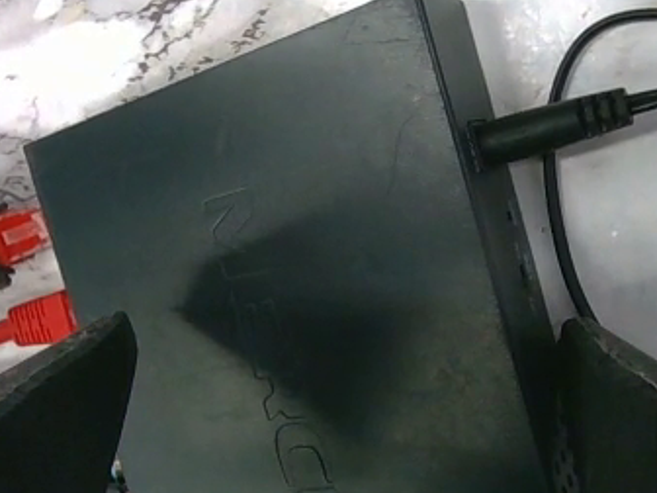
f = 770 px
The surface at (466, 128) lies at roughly 0.132 m from the camera.
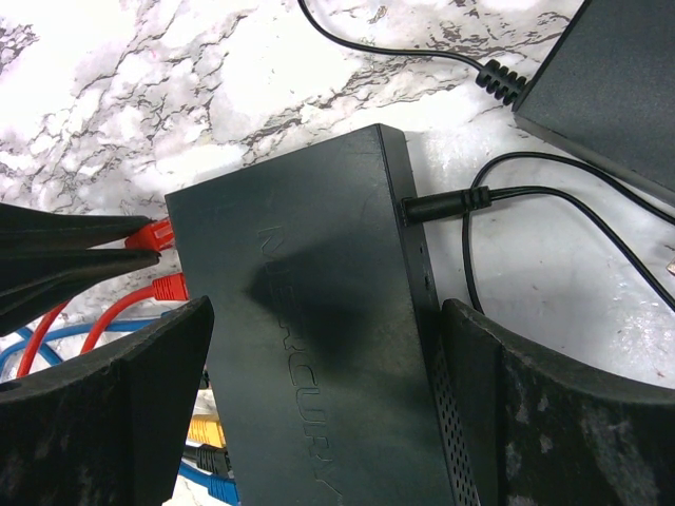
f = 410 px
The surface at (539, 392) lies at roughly 0.074 m from the camera.
